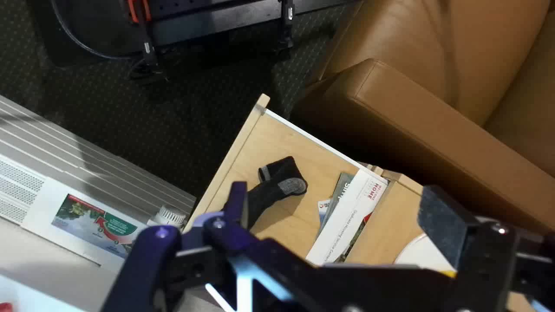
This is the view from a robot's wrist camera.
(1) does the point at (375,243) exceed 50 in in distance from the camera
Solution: no
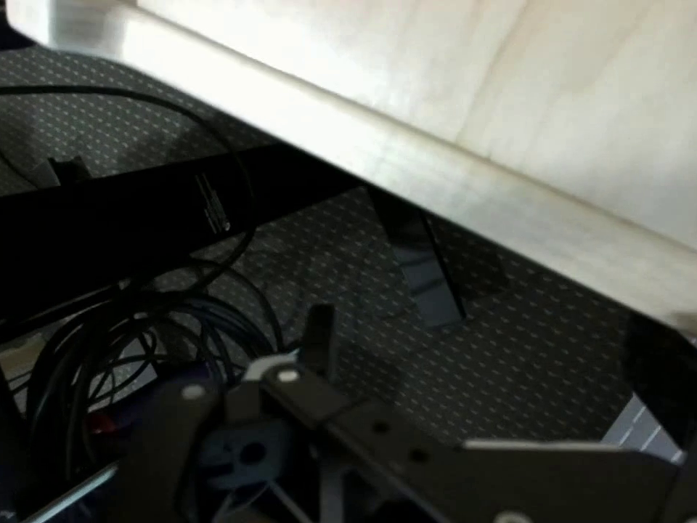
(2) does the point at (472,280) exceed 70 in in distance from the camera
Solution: no
